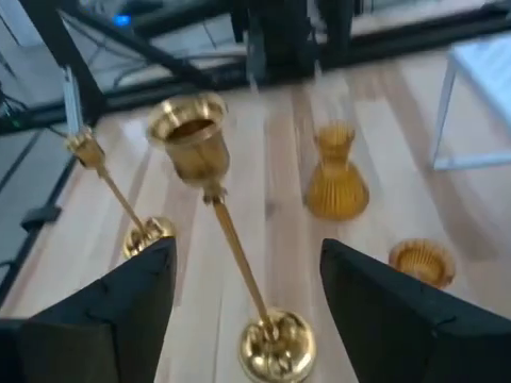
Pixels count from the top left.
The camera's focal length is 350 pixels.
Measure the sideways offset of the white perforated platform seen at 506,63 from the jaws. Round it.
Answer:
8 in to the right
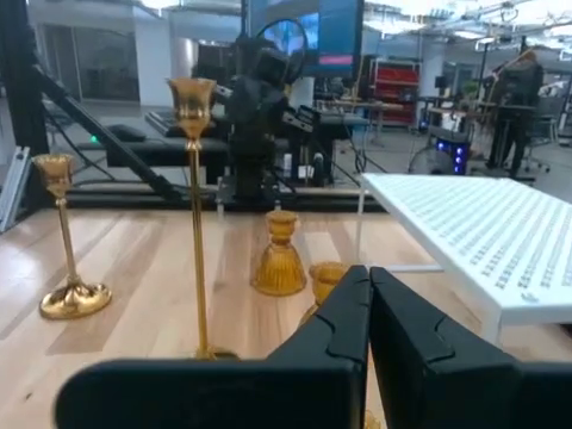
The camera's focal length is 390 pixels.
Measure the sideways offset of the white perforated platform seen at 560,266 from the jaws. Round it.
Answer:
6 in to the right
